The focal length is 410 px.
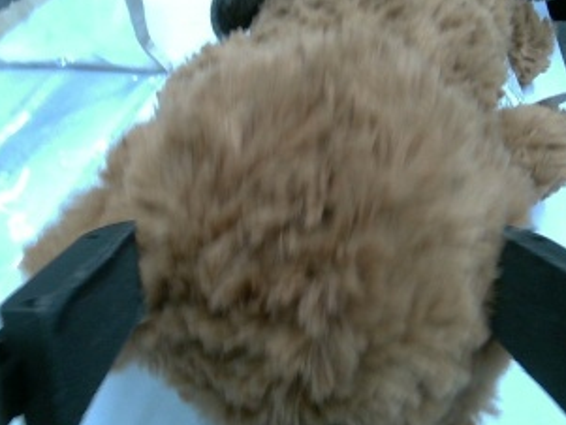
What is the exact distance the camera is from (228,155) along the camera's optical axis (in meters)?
0.085

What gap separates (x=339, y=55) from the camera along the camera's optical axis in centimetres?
9.3

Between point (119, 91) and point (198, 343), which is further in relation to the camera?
point (119, 91)

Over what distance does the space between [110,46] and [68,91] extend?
5.0 cm

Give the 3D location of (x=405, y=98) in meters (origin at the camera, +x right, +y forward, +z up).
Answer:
(0.027, 0.091, 0.025)

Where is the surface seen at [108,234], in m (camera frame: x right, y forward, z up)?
(-0.036, 0.083, -0.004)

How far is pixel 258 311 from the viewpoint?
8.0 cm

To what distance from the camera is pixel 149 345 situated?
0.086 m

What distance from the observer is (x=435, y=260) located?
0.081 meters

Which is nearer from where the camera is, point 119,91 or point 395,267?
point 395,267

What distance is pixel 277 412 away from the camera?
0.080 meters

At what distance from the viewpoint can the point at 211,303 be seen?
0.266ft

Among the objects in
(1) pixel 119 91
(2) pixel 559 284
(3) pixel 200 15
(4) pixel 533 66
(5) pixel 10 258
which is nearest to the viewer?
(2) pixel 559 284

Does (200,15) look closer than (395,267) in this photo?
No

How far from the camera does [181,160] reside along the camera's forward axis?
0.287ft

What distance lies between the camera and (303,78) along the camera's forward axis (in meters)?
0.089

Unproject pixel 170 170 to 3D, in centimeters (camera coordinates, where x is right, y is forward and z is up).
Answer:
(-2.4, 8.8, 0.9)

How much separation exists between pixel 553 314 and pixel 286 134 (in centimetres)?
6.1

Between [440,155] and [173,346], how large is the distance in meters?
0.070

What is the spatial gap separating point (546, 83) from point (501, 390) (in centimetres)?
22.2

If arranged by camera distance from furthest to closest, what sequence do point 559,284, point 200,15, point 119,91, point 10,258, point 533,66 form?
point 200,15, point 119,91, point 533,66, point 10,258, point 559,284

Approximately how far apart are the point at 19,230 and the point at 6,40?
0.245 metres

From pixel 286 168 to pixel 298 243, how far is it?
15 millimetres
